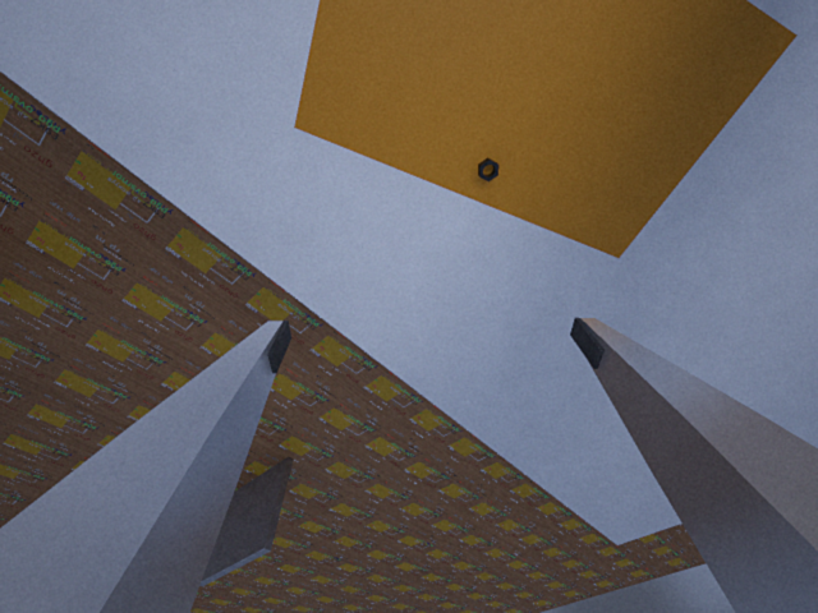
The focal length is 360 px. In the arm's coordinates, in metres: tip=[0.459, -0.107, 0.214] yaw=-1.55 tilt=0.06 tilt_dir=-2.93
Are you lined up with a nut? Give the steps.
Nut: at (493, 171)
Spot straight below the gripper: (404, 142)
Offset right in the image: about 0.092 m
Offset up in the image: about -0.027 m
Image right, in the arm's axes = (cos(yaw), sin(yaw)) = (cos(-1.55), sin(-1.55)) = (0.021, -1.000)
Image up, in the arm's axes = (-sin(yaw), cos(yaw)) = (1.000, 0.021)
Move = offset right * image right + offset up * image up = 0.092 * (0.021, -1.000) + (-0.027) * (1.000, 0.021) = (-0.025, -0.093) m
New position = tip + move = (0.459, -0.107) + (-0.025, -0.093) = (0.434, -0.200) m
Distance to move = sqrt((-0.025)^2 + (-0.093)^2) = 0.096 m
Lined up (within 0.02 m)? 0.096 >= 0.02, so no
